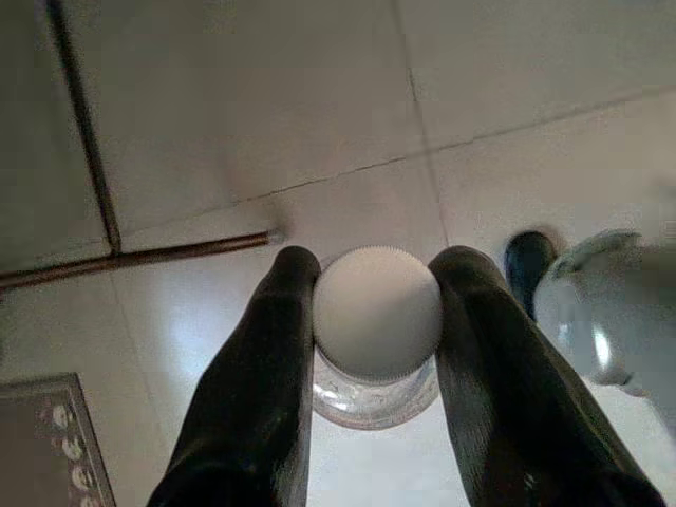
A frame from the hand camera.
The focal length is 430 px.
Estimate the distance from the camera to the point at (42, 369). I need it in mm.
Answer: 888mm
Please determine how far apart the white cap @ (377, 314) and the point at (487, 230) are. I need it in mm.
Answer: 574mm
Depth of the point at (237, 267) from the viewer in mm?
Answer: 721mm
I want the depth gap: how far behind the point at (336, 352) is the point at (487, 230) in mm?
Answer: 538mm
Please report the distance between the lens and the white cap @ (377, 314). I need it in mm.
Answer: 83mm
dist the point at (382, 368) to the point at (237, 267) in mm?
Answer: 667mm
